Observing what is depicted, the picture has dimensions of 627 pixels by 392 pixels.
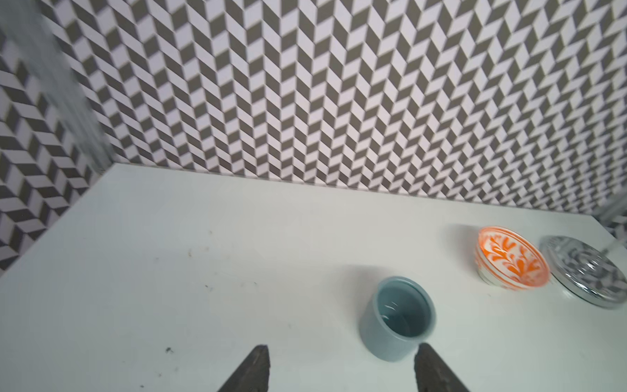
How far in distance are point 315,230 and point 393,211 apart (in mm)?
178

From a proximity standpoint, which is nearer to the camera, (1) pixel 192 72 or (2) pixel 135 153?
(1) pixel 192 72

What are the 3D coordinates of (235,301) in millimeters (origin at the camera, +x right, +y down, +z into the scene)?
(-105, 136, 320)

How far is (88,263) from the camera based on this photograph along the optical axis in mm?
345

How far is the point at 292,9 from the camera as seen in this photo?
365 mm

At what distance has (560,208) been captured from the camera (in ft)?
1.859

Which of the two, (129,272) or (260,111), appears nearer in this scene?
(129,272)

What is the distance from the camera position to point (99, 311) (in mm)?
297

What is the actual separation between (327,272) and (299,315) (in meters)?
0.077

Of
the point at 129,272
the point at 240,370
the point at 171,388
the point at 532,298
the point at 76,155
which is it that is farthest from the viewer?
the point at 76,155

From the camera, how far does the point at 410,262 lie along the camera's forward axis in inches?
15.60

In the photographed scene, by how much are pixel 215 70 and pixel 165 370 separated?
0.403 metres

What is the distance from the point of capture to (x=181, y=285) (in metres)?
0.330

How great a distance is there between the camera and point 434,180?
53.1 centimetres

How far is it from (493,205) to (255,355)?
27.17 inches

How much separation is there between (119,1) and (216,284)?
39.4cm

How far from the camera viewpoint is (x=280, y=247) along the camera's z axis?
392 millimetres

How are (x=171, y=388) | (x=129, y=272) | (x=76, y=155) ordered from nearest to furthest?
(x=171, y=388)
(x=129, y=272)
(x=76, y=155)

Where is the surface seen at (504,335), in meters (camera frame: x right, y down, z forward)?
(0.284, 0.194, 0.313)

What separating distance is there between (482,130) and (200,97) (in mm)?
534

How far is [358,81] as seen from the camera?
41.6 centimetres

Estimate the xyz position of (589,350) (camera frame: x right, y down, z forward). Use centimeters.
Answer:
(41.9, 21.9, 30.5)

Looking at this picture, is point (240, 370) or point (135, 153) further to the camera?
point (135, 153)
